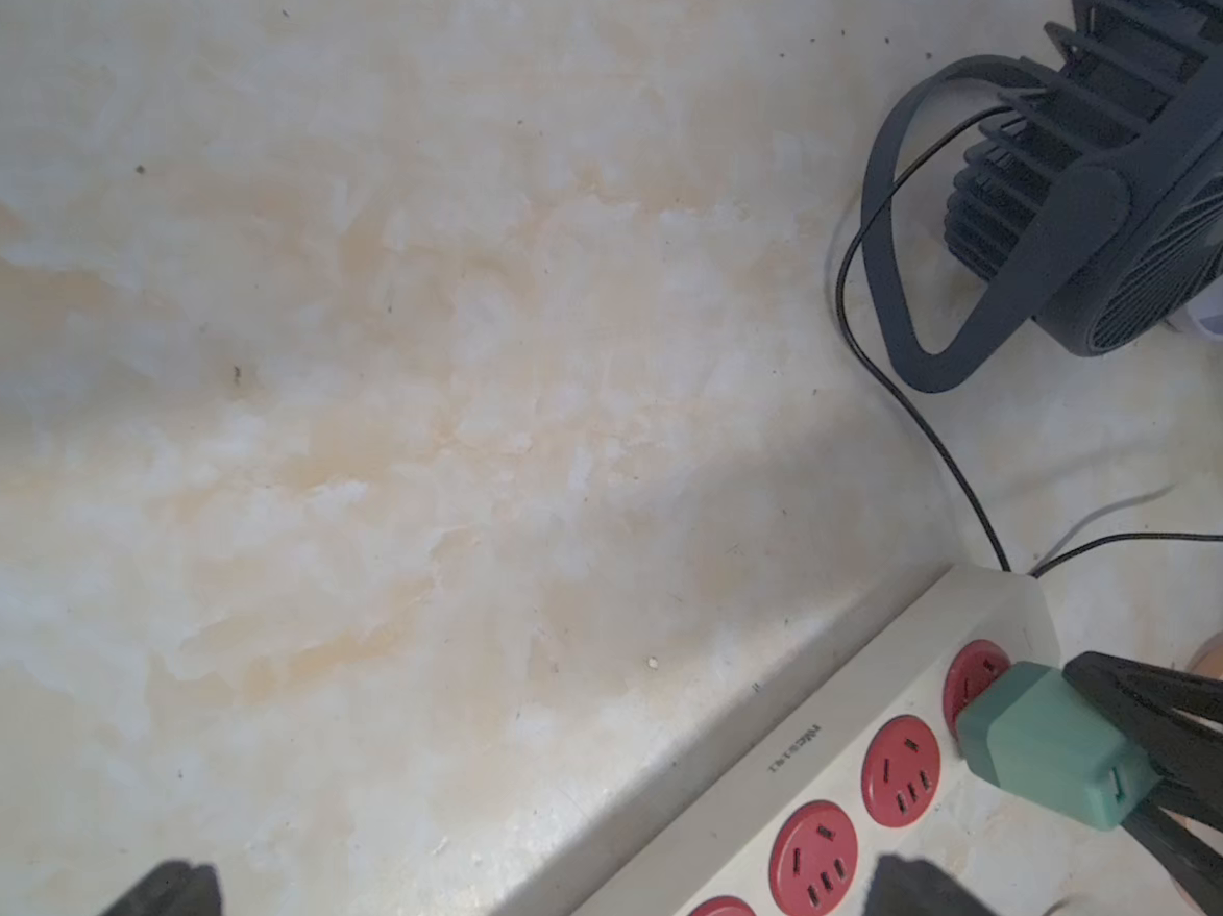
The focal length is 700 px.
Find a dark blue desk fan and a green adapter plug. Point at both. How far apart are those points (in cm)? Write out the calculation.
Dark blue desk fan: pixel (1189, 135), depth ≈ 18.4 cm
Green adapter plug: pixel (1048, 742), depth ≈ 21.9 cm
Gap across the image ≈ 16.2 cm
Depth gap = 21.9 - 18.4 = 3.5 cm
Straight-line distance = √(gap across the image² + depth gap²) = √(16.2² + 3.5²) = 16.6 cm
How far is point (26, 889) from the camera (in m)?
0.175
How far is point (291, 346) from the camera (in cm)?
19.9
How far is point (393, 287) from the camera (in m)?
0.209
